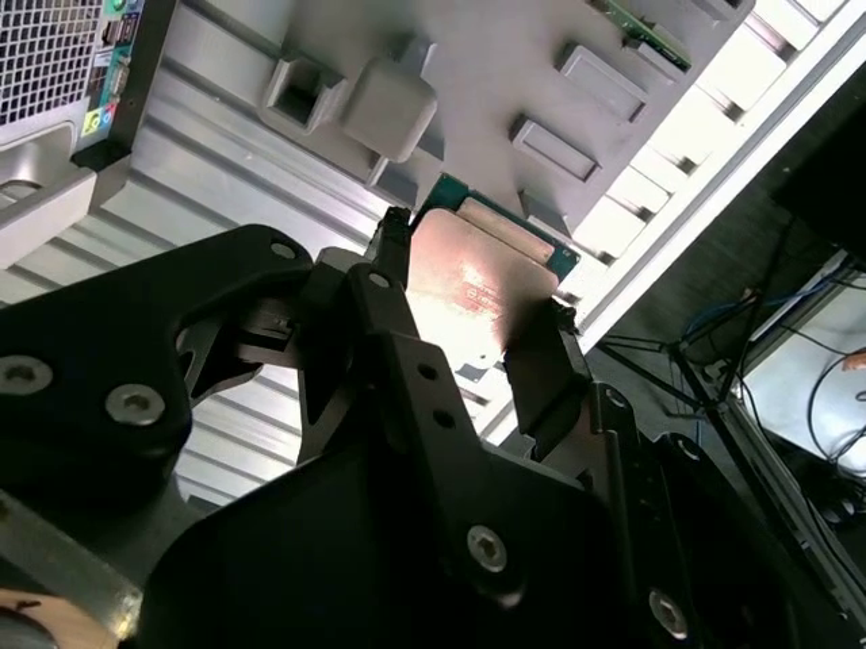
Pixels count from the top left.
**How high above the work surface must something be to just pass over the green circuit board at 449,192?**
The top of the green circuit board at 449,192 is 221 millimetres above the work surface.

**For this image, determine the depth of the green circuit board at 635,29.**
The green circuit board at 635,29 has a depth from the camera of 283 millimetres.

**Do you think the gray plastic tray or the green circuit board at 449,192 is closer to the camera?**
Checking the gray plastic tray against the green circuit board at 449,192, the one with less depth is the green circuit board.

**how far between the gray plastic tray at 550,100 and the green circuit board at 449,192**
In the real scene, the gray plastic tray at 550,100 and the green circuit board at 449,192 are separated by 222 millimetres, point to point.

